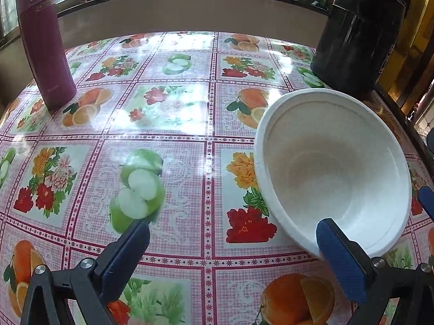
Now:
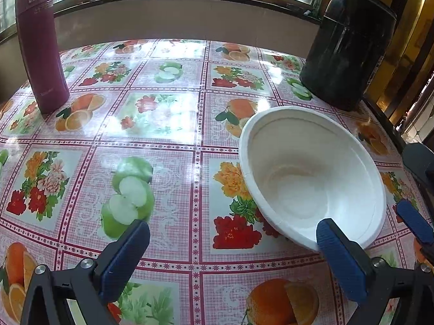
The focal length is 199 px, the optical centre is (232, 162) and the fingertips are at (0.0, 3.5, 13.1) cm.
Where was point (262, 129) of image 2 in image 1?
[283, 115]
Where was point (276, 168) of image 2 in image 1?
[296, 156]
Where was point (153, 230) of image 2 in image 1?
[163, 224]
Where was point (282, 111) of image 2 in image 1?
[305, 95]
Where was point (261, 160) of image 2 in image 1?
[279, 149]
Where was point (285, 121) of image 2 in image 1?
[308, 106]
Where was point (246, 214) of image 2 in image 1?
[261, 206]
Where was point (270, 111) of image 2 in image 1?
[293, 95]
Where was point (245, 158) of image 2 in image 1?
[260, 147]
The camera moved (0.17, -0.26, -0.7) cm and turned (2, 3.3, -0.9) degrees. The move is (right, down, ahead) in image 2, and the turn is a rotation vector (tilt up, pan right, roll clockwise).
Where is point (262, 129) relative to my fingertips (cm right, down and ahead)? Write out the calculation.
In image 1: (283, 115)
Lens distortion: small
Corrected for the turn = (283, 115) rotated by (-2, -3.3, 0.9) degrees = (271, 124)
Shift in x = 271 - 262 = 9 px, too small to triangulate
Estimated depth ≈ 17.0 cm
Right of the camera ≈ 2.7 cm
Down from the camera ≈ -2.9 cm
From the fingertips = (right, down, depth) - fingertips = (2.7, -2.9, 17.0) - (0.0, 3.5, 13.1) = (2.7, -6.4, 3.9) cm
Between the fingers? no
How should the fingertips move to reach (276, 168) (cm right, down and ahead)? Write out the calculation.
In image 1: (296, 156)
Lens distortion: small
Corrected for the turn = (296, 156) rotated by (-2, -3.3, 0.9) degrees = (284, 164)
Shift in x = 284 - 276 = 8 px, too small to triangulate
Estimated depth ≈ 19.9 cm
Right of the camera = (x - centre x) × depth / focal length = (276 - 232) × 19.9 / 199 = 4.4 cm
Down from the camera = (y - centre y) × depth / focal length = (168 - 162) × 19.9 / 199 = 0.6 cm
From the fingertips = (right, down, depth) - fingertips = (4.4, 0.6, 19.9) - (0.0, 3.5, 13.1) = (4.4, -2.9, 6.8) cm
Between the fingers? no
